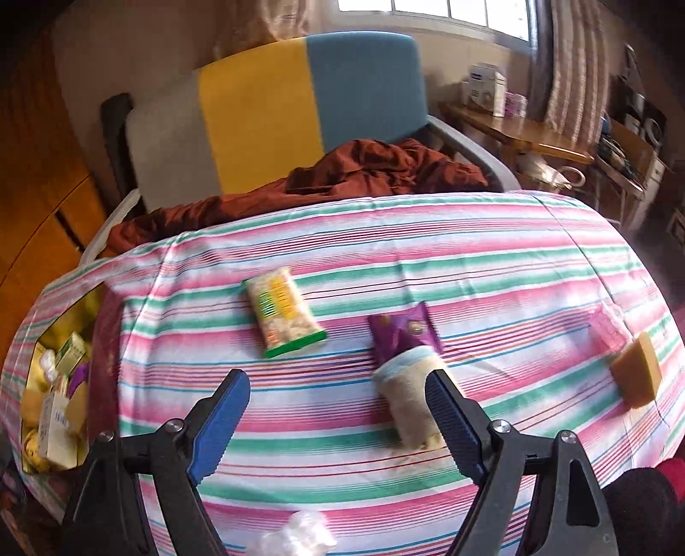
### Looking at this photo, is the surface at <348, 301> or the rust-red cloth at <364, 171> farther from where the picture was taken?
the rust-red cloth at <364, 171>

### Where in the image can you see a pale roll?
<407, 402>

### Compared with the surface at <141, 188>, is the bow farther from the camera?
no bow in this image

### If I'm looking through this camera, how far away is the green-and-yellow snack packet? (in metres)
0.250 metres

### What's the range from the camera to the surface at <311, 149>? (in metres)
0.767 metres

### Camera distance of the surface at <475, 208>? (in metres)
0.363 metres

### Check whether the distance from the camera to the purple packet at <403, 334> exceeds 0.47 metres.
no

